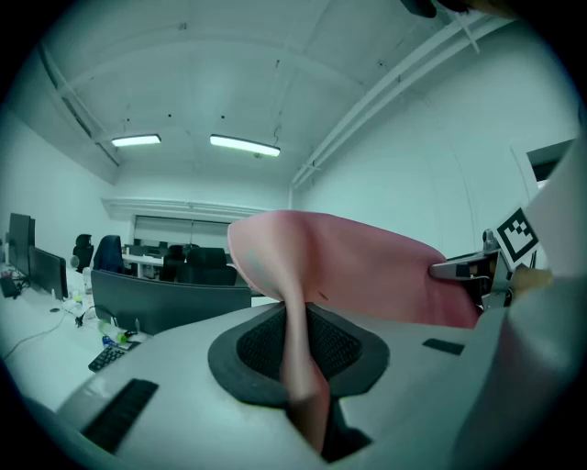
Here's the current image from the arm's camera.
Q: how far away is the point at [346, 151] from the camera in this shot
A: Depth: 2.11m.
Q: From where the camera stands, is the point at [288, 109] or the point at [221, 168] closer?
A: The point at [288, 109].
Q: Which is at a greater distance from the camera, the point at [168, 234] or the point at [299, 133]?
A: The point at [168, 234] is further away.
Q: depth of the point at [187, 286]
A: Depth: 0.43m.
